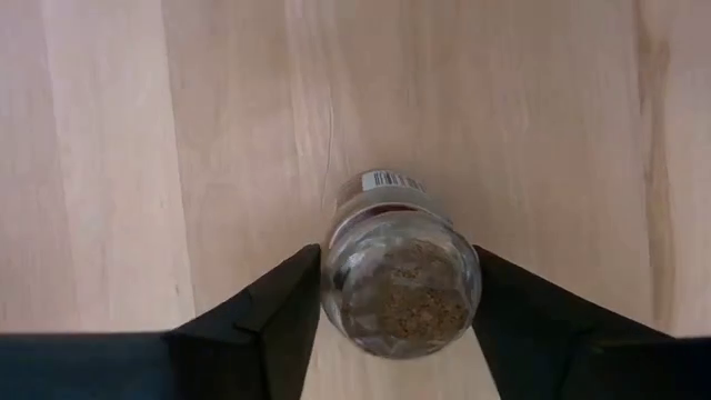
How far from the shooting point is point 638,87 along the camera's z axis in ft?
0.459

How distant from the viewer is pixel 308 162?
0.140 metres

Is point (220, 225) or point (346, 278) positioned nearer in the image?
point (346, 278)

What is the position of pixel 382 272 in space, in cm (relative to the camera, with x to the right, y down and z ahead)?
(0.5, 1.6, 8.1)

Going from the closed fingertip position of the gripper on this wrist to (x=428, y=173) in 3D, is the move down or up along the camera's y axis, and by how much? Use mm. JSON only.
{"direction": "up", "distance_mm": 31}

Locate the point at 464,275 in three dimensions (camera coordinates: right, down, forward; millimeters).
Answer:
(25, 17, 84)

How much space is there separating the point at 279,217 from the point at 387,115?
0.058 meters

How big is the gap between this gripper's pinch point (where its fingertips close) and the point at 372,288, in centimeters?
2.9

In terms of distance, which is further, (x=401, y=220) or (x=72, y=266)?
(x=72, y=266)

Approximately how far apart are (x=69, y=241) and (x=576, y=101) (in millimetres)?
207

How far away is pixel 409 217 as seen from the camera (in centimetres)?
8.8

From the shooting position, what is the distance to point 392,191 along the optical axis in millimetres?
109

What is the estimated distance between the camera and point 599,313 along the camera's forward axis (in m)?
0.064

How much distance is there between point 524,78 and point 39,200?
19.6 centimetres

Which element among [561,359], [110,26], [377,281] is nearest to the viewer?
[561,359]

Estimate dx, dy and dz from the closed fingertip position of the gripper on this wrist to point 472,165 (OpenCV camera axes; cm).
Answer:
(3.5, -3.4, 3.1)

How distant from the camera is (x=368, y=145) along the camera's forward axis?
14.0 cm

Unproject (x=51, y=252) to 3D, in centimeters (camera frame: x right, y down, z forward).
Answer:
(-12.1, 1.9, 14.1)

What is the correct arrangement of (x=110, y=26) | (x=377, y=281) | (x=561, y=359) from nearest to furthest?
(x=561, y=359) → (x=377, y=281) → (x=110, y=26)

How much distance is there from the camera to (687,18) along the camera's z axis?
0.139 meters

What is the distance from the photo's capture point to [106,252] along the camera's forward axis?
0.141 meters

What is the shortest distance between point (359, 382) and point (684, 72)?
0.581ft

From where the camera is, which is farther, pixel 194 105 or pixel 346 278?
pixel 194 105

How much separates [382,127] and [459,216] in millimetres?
46

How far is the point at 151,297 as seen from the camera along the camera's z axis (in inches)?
5.56

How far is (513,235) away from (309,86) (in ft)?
0.324

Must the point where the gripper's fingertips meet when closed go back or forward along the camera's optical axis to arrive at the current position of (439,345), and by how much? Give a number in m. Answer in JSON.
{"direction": "back", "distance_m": 0.024}
